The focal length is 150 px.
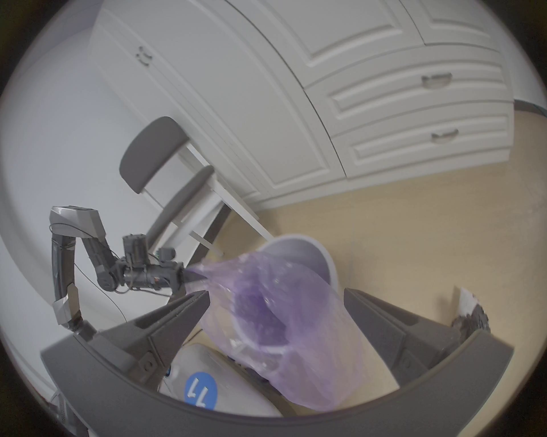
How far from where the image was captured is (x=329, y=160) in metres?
0.526

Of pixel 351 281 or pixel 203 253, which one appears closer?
pixel 351 281

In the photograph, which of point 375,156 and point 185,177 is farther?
point 185,177

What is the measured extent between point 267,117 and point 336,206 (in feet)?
1.474

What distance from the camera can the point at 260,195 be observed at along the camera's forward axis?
2.726ft

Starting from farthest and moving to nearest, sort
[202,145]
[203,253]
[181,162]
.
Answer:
1. [203,253]
2. [181,162]
3. [202,145]

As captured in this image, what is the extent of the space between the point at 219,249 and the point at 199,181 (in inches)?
25.30

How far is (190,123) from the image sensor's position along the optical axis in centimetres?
55.6

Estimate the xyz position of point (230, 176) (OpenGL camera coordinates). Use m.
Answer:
(-0.233, 0.234, -0.778)

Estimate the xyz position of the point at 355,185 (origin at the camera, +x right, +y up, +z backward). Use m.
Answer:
(0.351, 0.145, -0.577)

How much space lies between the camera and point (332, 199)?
0.649 m

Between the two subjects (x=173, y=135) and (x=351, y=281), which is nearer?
(x=351, y=281)

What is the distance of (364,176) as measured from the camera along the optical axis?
525 mm

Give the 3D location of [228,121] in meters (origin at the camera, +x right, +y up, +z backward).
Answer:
(-0.183, 0.393, -0.516)

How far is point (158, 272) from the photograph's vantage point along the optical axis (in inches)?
10.20

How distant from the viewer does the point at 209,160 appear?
72.4 centimetres

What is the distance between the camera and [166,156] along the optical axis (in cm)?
56.3

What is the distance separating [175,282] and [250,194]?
65.8 cm

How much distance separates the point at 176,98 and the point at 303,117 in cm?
55.5

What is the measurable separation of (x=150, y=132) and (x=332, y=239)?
0.924 meters

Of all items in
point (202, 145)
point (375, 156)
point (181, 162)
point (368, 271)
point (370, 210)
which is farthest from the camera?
point (181, 162)

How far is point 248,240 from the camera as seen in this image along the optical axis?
2.769 feet

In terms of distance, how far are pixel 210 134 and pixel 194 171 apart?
1.129 feet
